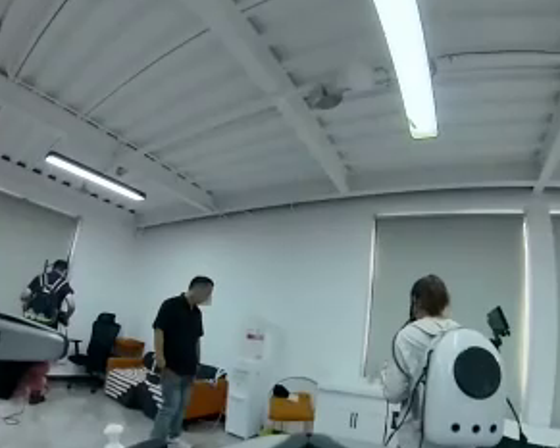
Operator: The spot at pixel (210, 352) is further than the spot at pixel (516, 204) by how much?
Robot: 108 cm
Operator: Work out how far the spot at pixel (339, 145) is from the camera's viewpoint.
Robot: 268 cm
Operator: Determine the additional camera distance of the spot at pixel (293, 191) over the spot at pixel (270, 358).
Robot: 46 cm
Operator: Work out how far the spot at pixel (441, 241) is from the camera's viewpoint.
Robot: 269 cm
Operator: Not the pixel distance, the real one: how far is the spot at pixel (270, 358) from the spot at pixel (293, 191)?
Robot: 194 cm
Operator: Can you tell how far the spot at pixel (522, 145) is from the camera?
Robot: 205 cm
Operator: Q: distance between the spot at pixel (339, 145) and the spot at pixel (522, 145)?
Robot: 162 cm
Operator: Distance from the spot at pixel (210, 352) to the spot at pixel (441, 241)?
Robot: 306 cm
